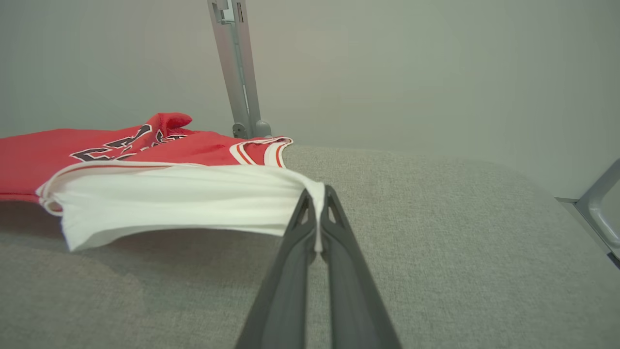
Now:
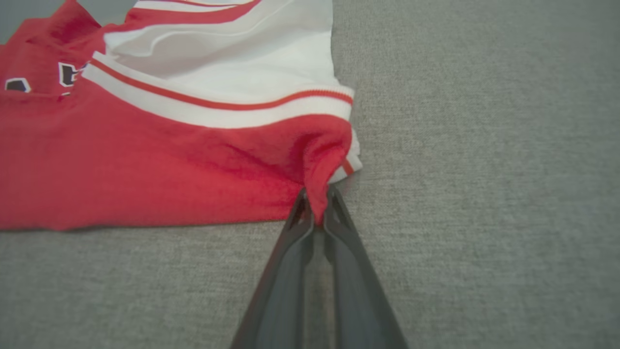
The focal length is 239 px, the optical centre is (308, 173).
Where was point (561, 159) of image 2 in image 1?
out of view
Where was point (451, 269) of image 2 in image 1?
out of view
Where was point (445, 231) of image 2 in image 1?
out of view
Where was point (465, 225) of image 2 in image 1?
out of view
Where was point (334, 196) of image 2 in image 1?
on the gripper
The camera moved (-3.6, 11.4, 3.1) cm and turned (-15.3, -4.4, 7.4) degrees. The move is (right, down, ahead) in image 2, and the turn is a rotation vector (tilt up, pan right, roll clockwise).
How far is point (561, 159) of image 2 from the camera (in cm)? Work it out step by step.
In image 1: out of view, so can't triangulate
Depth by eye: about 10.0 cm
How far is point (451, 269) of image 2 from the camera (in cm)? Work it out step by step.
In image 1: out of view, so can't triangulate
Depth by eye: about 8.3 cm
